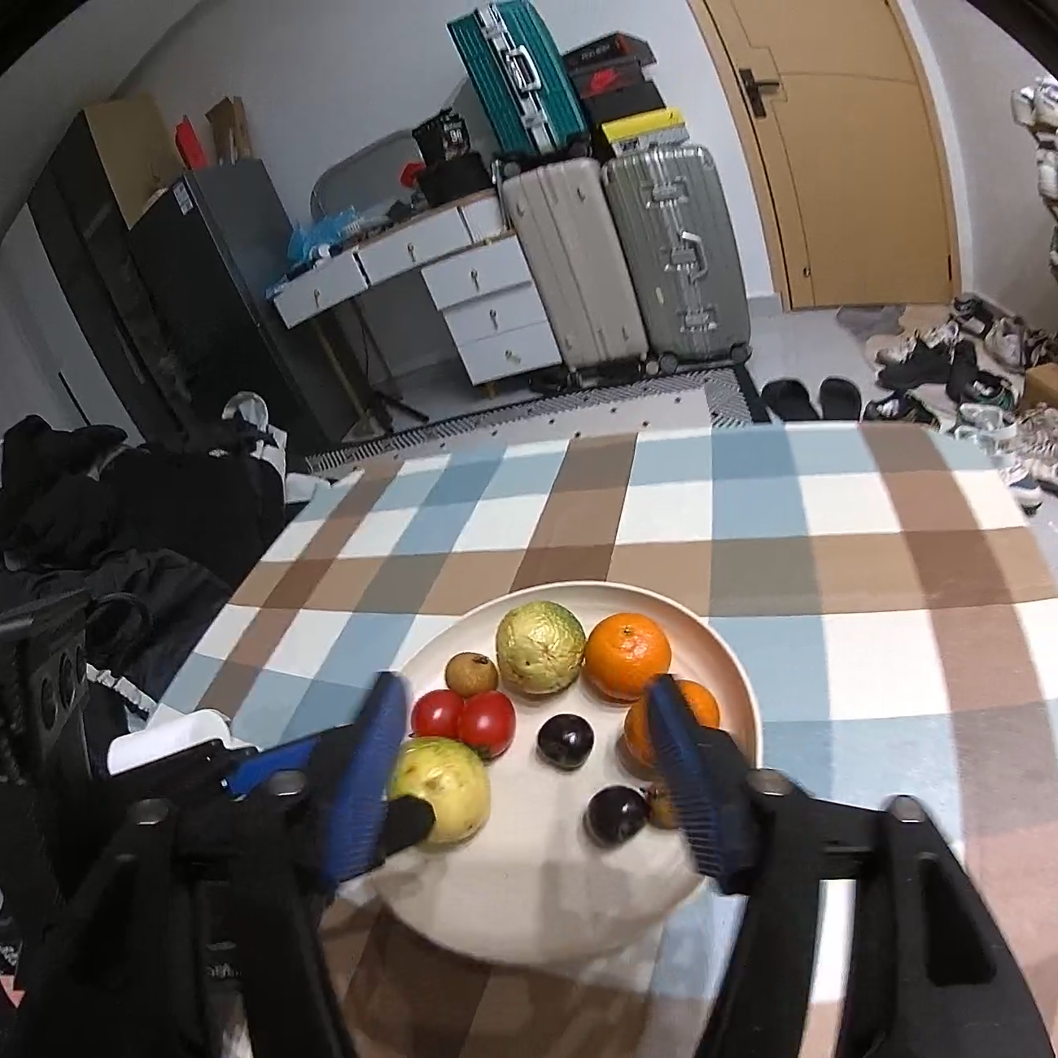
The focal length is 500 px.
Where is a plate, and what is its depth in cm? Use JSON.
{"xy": [527, 894], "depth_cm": 19.6}
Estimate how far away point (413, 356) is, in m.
2.410
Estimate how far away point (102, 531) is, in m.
0.595
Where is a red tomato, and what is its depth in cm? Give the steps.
Position in the image: (487, 725)
Edges: (461, 713), (513, 734)
Size in the image = √((513 − 461)² + (734 − 713)²) = 56 px
True size ≈ 2.9 cm
Depth = focal length × true size / size in the image = 500 × 2.9 / 56 = 25.9 cm
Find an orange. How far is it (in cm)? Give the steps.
Position in the image: (627, 652)
Edges: (593, 684), (657, 625)
Size in the image = √((657 − 593)² + (684 − 625)²) = 87 px
True size ≈ 4.4 cm
Depth = focal length × true size / size in the image = 500 × 4.4 / 87 = 25.3 cm
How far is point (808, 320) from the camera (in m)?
1.837
